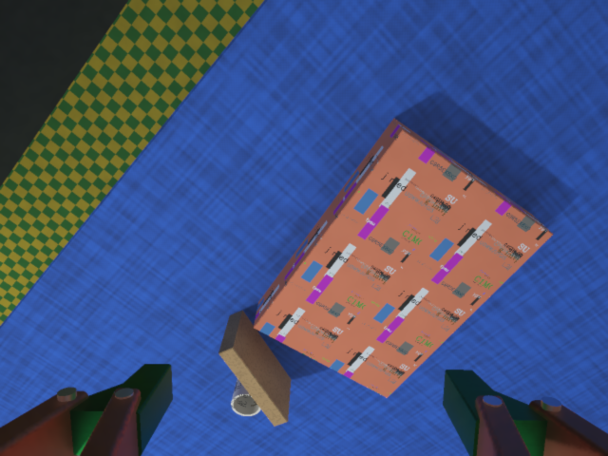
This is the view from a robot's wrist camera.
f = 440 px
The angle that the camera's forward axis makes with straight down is 26°.
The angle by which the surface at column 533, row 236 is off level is 0°.
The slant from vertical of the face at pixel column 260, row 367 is 0°.
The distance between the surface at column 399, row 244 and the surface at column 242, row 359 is 18.2 centimeters.
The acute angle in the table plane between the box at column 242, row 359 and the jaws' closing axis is 62°.
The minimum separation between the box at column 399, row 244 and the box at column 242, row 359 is 2.0 centimeters.
